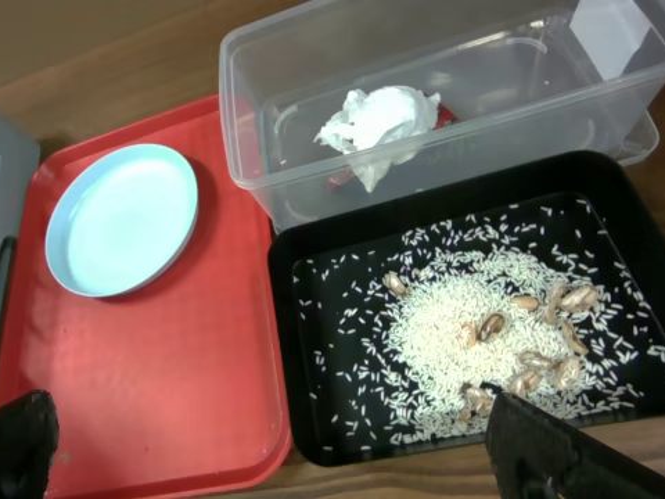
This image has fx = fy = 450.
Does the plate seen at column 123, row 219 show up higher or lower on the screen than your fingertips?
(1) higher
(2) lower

1

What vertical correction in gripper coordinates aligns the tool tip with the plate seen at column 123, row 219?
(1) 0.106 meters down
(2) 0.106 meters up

1

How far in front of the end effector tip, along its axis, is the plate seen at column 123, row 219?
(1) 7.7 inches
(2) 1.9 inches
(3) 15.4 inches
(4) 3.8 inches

3

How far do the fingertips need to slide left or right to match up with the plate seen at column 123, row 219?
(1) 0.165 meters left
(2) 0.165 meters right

1

